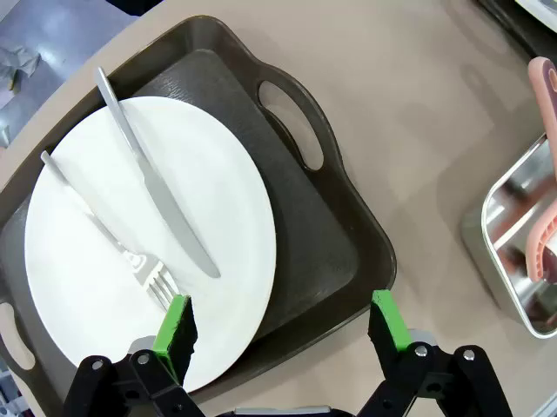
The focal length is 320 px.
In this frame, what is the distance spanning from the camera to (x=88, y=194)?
248mm

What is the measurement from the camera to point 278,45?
0.859 feet

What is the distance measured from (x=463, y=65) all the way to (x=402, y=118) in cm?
9.4

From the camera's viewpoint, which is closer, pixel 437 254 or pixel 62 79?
pixel 437 254

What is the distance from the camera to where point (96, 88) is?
0.802 ft

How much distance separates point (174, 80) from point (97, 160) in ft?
0.335

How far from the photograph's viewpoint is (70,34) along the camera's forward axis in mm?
1309

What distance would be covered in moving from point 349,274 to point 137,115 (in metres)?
0.217

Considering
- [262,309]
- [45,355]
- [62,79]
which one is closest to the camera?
[262,309]

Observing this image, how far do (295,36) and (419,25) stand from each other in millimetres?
125

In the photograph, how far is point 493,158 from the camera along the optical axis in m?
0.228

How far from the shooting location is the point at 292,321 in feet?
0.749

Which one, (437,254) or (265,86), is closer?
(437,254)

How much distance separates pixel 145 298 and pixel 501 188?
0.314 m

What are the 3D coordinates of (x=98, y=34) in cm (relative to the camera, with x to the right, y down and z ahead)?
(-93.4, -93.7, 127.3)

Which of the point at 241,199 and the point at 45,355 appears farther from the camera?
the point at 45,355

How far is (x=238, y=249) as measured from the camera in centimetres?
22.8

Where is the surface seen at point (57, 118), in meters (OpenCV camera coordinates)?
(-0.250, -0.107, 0.285)

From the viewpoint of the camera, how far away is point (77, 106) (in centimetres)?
24.6

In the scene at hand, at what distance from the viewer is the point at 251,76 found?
0.800 feet

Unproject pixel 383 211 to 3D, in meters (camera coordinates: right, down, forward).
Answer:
(0.082, -0.001, 0.236)

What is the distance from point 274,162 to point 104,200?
150mm

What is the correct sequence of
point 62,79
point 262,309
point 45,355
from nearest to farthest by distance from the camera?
1. point 262,309
2. point 45,355
3. point 62,79
